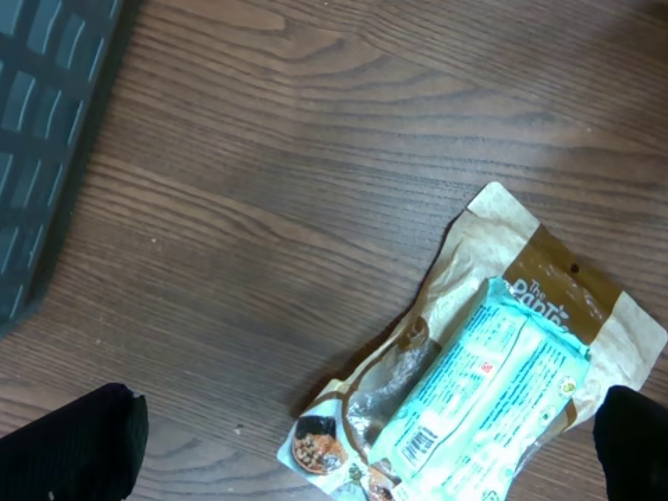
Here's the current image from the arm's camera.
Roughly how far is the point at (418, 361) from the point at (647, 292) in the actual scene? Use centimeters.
17 centimeters
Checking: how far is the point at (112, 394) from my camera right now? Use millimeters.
89 millimeters
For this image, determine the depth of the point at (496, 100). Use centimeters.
29 centimeters
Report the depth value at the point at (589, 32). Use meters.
0.29 meters
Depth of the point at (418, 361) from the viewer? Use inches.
11 inches
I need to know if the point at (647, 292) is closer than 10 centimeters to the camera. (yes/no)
no
